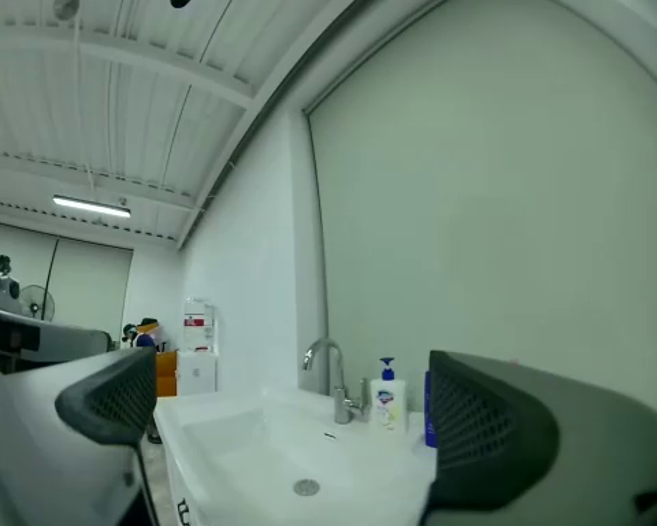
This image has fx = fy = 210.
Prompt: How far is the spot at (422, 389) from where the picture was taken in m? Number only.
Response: 0.603

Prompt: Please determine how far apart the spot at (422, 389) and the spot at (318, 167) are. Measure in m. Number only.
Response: 1.154

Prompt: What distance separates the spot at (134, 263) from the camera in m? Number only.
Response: 2.890

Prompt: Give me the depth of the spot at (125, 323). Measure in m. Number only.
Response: 2.516

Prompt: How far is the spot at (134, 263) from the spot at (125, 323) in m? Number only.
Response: 1.181

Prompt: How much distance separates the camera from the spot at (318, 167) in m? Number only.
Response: 1.140

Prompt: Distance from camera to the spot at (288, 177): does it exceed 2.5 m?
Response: No.

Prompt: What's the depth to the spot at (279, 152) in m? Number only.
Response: 1.146

